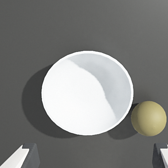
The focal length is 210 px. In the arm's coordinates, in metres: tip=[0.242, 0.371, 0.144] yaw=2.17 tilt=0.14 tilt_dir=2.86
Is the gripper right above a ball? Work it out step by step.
Ball: at (148, 118)
Spot straight below the gripper: (89, 66)
Gap right in the image ≈ 0.085 m
Gap up in the image ≈ -0.073 m
Image right, in the arm's axes = (cos(yaw), sin(yaw)) = (cos(2.17), sin(2.17)) = (-0.564, 0.826)
Image up, in the arm's axes = (-sin(yaw), cos(yaw)) = (-0.826, -0.564)
Move = gap right × image right + gap up × image up = 0.085 × (-0.564, 0.826) + (-0.073) × (-0.826, -0.564) = (0.012, 0.111) m
Target = tip + move = (0.242, 0.371) + (0.012, 0.111) = (0.254, 0.482) m
Length of the move = √(0.012² + 0.111²) = 0.112 m
Lined up (within 0.02 m)? 0.112 ≥ 0.02, so no
